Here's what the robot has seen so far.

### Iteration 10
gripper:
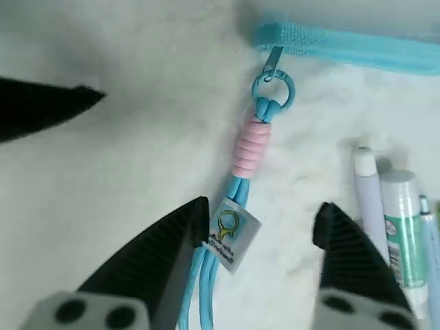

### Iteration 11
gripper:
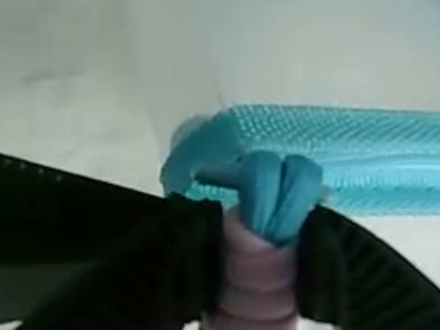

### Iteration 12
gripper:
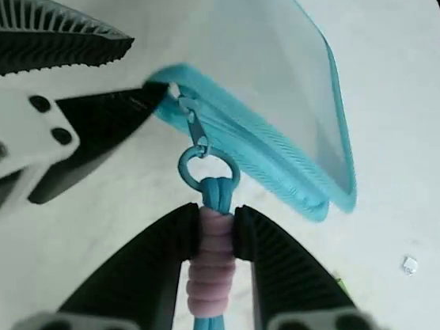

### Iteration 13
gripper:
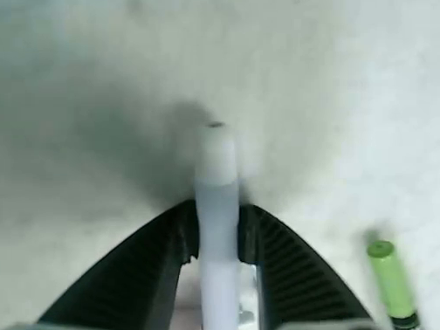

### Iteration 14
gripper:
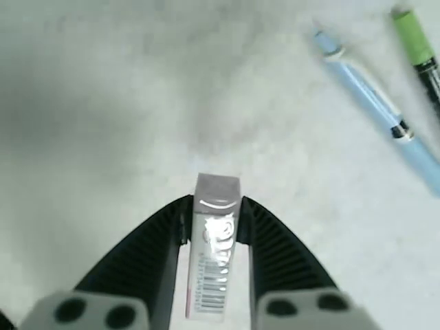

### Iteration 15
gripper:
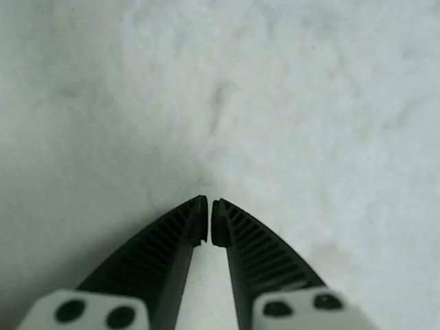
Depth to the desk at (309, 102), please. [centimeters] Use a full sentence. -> Seen from the camera, the desk at (309, 102) lies at a depth of 14.0 cm.
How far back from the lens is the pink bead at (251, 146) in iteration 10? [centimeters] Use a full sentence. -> The pink bead at (251, 146) in iteration 10 sits 16.6 cm from the camera.
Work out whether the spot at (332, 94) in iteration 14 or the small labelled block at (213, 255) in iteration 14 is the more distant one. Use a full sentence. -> Of the spot at (332, 94) in iteration 14 and the small labelled block at (213, 255) in iteration 14, the one with the larger depth is the spot at (332, 94) in iteration 14.
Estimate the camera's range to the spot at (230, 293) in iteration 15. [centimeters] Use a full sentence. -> The scene depth at the spot at (230, 293) in iteration 15 is 13.5 cm.
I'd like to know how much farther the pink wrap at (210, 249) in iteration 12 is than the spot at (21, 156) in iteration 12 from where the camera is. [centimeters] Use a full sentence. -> How much farther the pink wrap at (210, 249) in iteration 12 is than the spot at (21, 156) in iteration 12 from the camera: 2.5 cm.
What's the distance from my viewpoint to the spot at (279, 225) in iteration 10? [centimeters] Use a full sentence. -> The z-distance from the camera to the spot at (279, 225) in iteration 10 is 18.3 cm.
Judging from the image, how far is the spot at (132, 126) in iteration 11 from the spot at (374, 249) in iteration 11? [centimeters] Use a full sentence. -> A string stretched from the spot at (132, 126) in iteration 11 to the spot at (374, 249) in iteration 11 would measure 18.0 cm.
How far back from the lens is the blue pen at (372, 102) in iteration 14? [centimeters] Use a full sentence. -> From the look of it, the blue pen at (372, 102) in iteration 14 is 16.5 cm from the camera.
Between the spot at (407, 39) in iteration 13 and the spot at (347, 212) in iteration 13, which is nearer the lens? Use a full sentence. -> Of the spot at (347, 212) in iteration 13 and the spot at (407, 39) in iteration 13, nearest the camera position is the spot at (407, 39) in iteration 13.
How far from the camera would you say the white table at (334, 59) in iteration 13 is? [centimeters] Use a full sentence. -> The picture puts the white table at (334, 59) in iteration 13 at a depth of 10.9 cm.
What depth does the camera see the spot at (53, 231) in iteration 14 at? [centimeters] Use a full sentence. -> The camera is separated from the spot at (53, 231) in iteration 14 by 20.4 cm.
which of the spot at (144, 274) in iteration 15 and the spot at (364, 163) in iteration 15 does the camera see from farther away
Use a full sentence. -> Comparing the spot at (144, 274) in iteration 15 with the spot at (364, 163) in iteration 15, the object at greater depth is the spot at (364, 163) in iteration 15.
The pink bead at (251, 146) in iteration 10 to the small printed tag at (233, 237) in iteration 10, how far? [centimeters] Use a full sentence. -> A straight line from the pink bead at (251, 146) in iteration 10 to the small printed tag at (233, 237) in iteration 10 would be 4.9 cm long.
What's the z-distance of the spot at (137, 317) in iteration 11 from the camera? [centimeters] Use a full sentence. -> The estimated depth of the spot at (137, 317) in iteration 11 from the camera is 10.8 cm.
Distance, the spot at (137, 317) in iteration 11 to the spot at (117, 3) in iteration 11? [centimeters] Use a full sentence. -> A string stretched from the spot at (137, 317) in iteration 11 to the spot at (117, 3) in iteration 11 would measure 20.3 cm.
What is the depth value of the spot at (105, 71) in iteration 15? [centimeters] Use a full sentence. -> Relative to the camera, the spot at (105, 71) in iteration 15 sits at a depth of 13.3 cm.
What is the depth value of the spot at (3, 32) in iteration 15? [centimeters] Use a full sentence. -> The distance from the camera to the spot at (3, 32) in iteration 15 comes out to 13.1 cm.
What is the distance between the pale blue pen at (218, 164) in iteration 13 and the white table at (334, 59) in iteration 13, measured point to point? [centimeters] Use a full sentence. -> The vector from the pale blue pen at (218, 164) in iteration 13 to the white table at (334, 59) in iteration 13 has a length of 4.6 cm.
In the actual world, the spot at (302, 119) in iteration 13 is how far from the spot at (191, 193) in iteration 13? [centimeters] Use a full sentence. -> Between the spot at (302, 119) in iteration 13 and the spot at (191, 193) in iteration 13, the distance is 4.2 cm.
